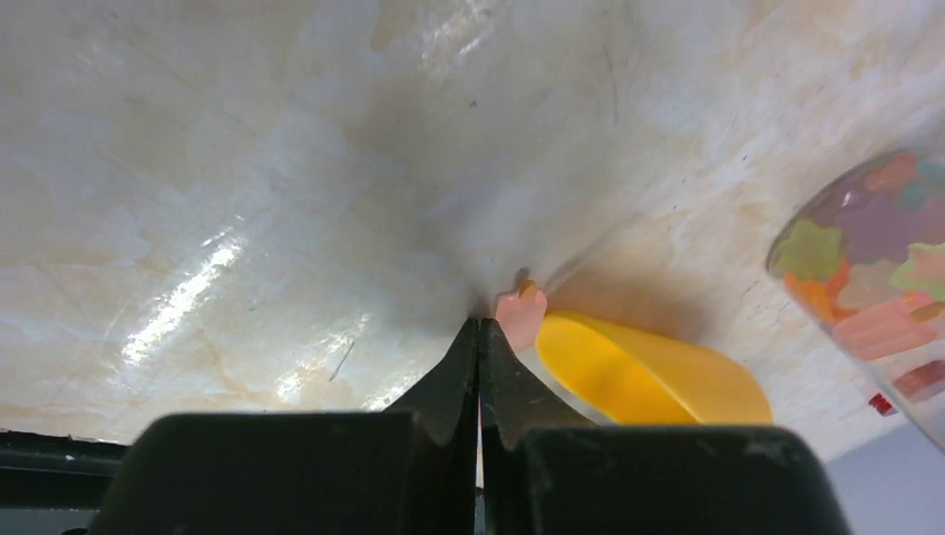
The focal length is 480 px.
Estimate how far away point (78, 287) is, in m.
0.097
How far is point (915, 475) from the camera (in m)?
0.621
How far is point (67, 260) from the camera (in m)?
0.092
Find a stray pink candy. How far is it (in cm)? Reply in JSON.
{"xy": [519, 305], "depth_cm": 14.9}
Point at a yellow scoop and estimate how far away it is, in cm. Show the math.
Position in the image: (621, 372)
Opposite edges: (538, 352), (770, 414)
Span in the image = √((770 - 538)² + (414 - 352)²) = 240 px
Real span ≈ 8.6 cm
Depth = focal length × real span / span in the image = 480 × 8.6 / 240 = 17.2 cm
